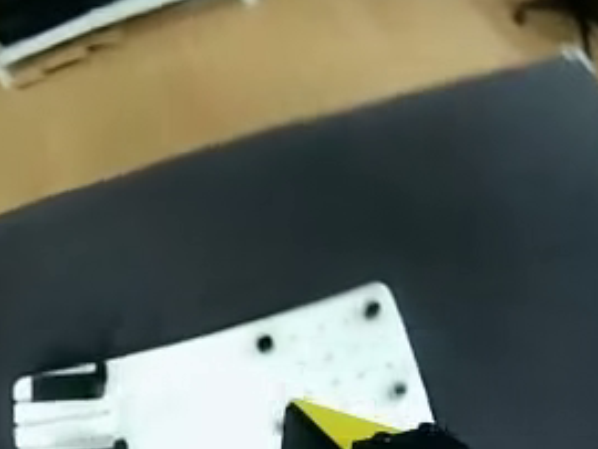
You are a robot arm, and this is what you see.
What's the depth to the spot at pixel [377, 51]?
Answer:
162.8 cm from the camera.
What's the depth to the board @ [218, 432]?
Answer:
29.0 cm from the camera.
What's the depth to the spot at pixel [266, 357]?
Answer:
31.9 cm from the camera.
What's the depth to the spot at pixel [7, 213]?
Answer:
40.7 cm from the camera.
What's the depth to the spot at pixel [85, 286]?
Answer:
35.9 cm from the camera.
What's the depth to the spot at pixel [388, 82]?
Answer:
154.1 cm from the camera.
